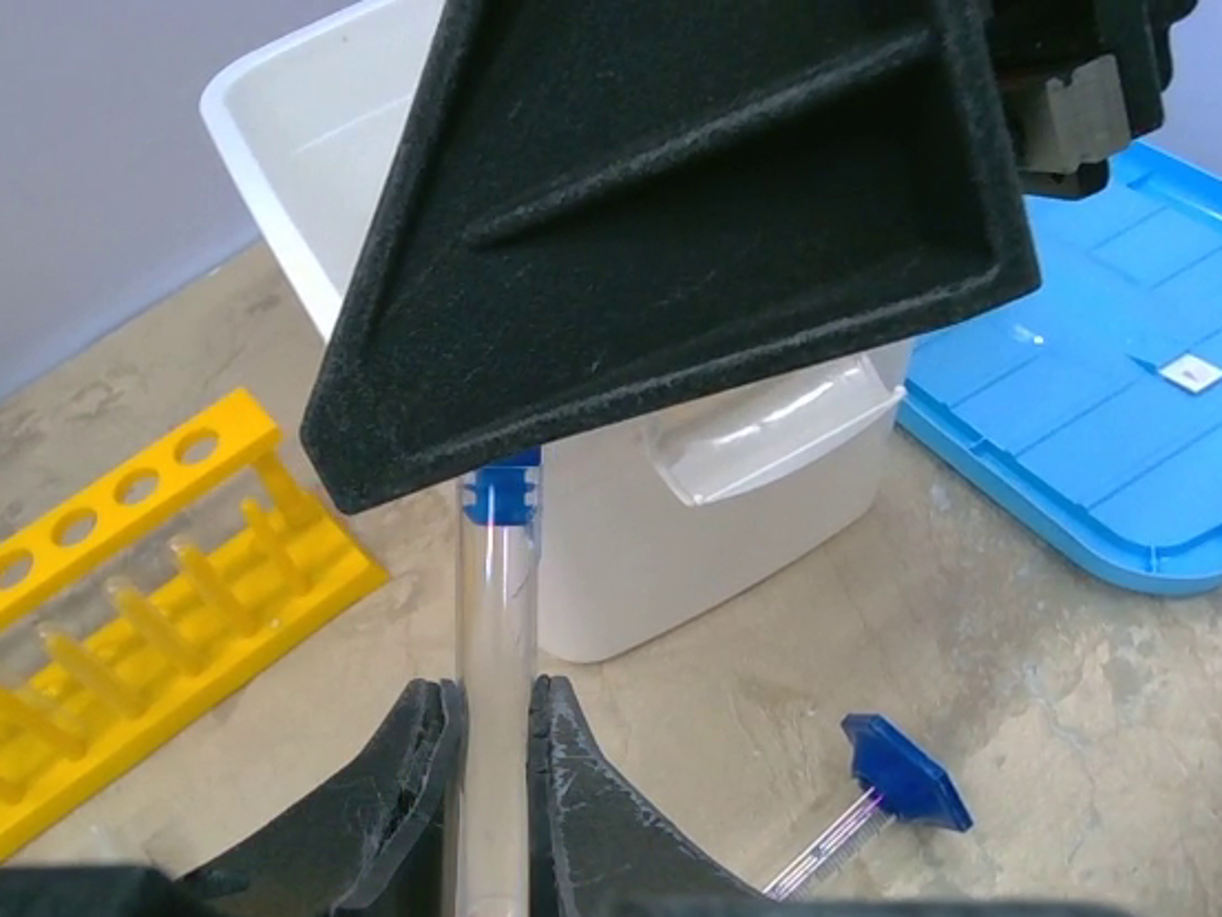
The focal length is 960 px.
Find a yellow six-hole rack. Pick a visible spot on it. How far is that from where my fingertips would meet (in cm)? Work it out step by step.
Where the fingertips would meet: pixel (500, 694), depth ≈ 14.8 cm
Yellow six-hole rack: pixel (62, 728), depth ≈ 43.3 cm
Forward = object depth - fingertip depth = 43.3 - 14.8 = 28.5 cm
Right of the fingertips ≈ -21.5 cm
Down from the fingertips ≈ 6.2 cm
Distance = sqrt(forward^2 + right^2 + down^2) = sqrt(28.5^2 + (-21.5)^2 + 6.2^2) = 36.2 cm
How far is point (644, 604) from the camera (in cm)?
40.4
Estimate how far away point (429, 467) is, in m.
0.11
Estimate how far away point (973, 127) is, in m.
0.09
